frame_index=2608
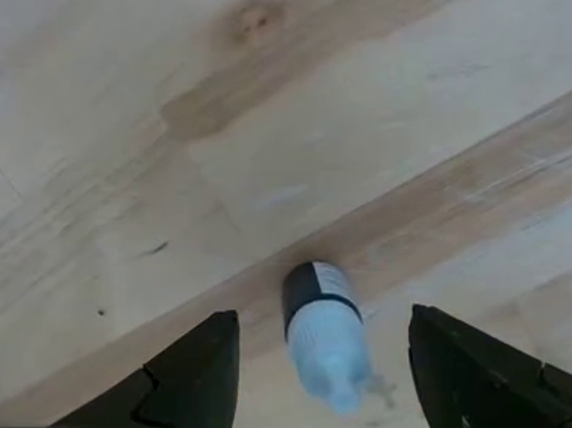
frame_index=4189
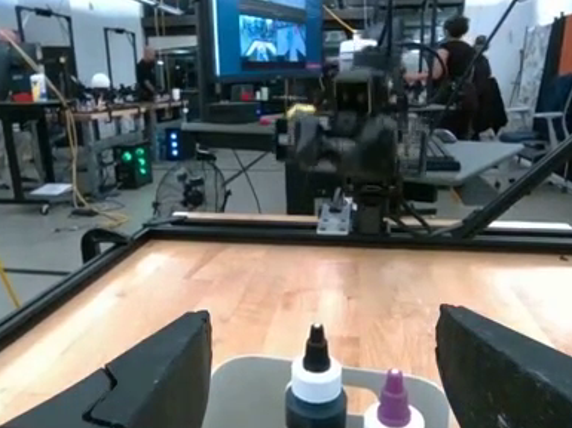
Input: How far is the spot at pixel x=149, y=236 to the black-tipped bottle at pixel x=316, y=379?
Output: Around 60.8 cm.
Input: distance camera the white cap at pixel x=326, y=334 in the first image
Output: The depth is 10.2 cm.
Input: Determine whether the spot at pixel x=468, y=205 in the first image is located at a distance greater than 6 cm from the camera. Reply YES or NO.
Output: YES
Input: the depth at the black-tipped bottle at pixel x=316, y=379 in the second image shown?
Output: It's roughly 23.4 cm from the lens.
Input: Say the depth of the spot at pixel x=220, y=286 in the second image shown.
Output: Its depth is about 60.8 cm.
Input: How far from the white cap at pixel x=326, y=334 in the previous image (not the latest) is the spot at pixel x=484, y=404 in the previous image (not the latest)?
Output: Roughly 3.7 cm.
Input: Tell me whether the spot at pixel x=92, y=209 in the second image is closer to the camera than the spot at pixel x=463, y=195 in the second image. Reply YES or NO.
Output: NO
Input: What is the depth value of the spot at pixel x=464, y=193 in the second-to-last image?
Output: The spot at pixel x=464, y=193 in the second-to-last image sits about 13.1 cm away.
